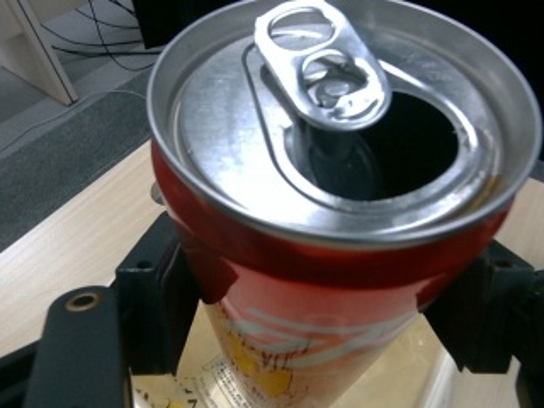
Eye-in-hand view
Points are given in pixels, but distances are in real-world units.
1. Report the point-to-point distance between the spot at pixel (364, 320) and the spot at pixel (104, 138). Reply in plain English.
From the spot at pixel (364, 320) to the spot at pixel (104, 138) it is 62.0 inches.
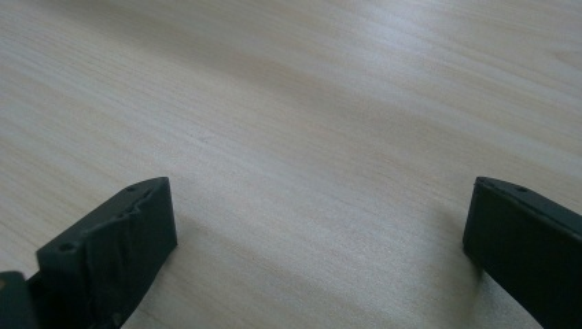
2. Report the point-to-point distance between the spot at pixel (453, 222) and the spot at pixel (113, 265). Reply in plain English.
From the spot at pixel (453, 222) to the spot at pixel (113, 265) it is 4.1 inches.
